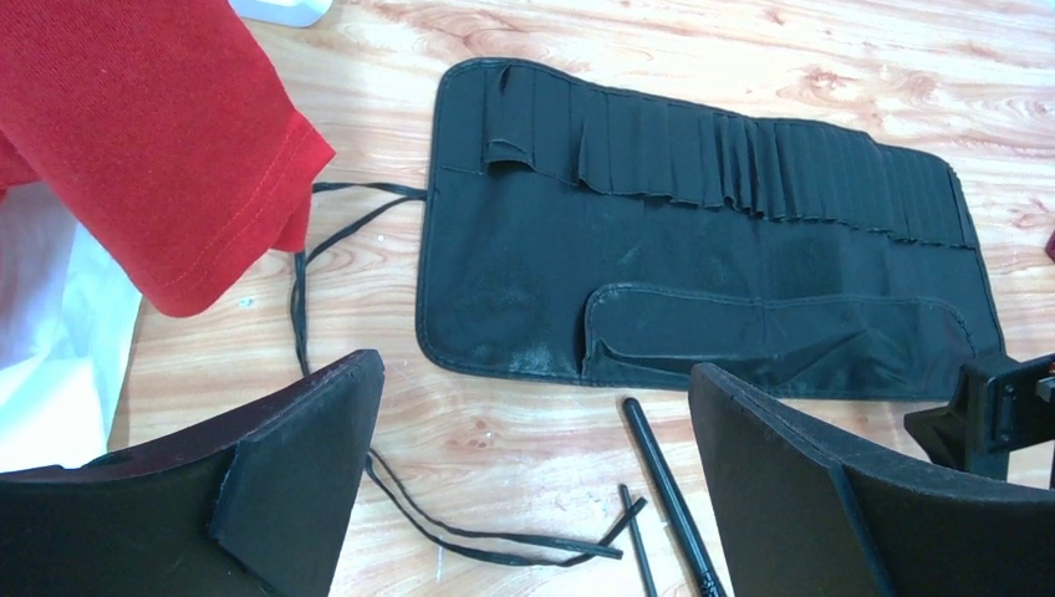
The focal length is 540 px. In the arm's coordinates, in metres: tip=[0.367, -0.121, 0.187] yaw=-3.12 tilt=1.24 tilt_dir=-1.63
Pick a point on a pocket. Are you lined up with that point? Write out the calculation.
Pocket: pixel (819, 347)
Where the gripper would land if lowered straight down: (461, 437)
Error right in the image: about 0.241 m
Error up in the image: about 0.072 m
Image right, in the arm's axes = (cos(yaw), sin(yaw)) = (cos(-3.12), sin(-3.12)) = (-1.000, -0.022)
Image up, in the arm's axes = (-sin(yaw), cos(yaw)) = (0.022, -1.000)
Move = error right * image right + error up * image up = 0.241 * (-1.000, -0.022) + 0.072 * (0.022, -1.000) = (-0.239, -0.077) m
New position = tip + move = (0.367, -0.121) + (-0.239, -0.077) = (0.128, -0.198) m
Length of the move = sqrt((-0.239)^2 + (-0.077)^2) = 0.251 m
Lined up (within 0.02 m)? 0.251 >= 0.02, so no
